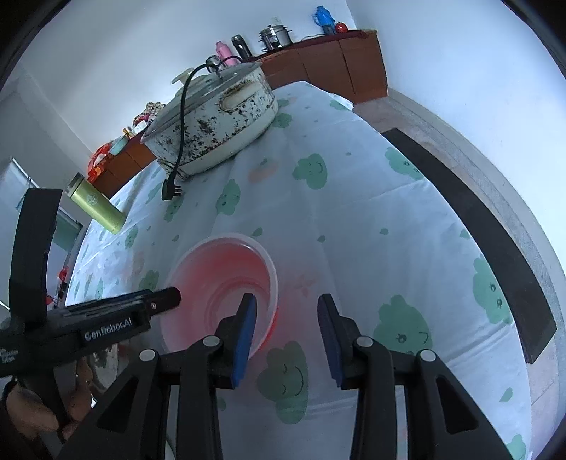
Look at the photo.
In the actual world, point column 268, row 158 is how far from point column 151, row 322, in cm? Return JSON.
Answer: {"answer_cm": 29}
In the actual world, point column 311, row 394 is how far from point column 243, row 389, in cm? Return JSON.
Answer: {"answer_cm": 6}
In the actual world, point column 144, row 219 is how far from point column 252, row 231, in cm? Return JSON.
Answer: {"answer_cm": 30}
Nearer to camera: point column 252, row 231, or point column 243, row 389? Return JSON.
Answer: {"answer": "point column 243, row 389"}
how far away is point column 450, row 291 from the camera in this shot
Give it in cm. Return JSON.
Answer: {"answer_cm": 14}
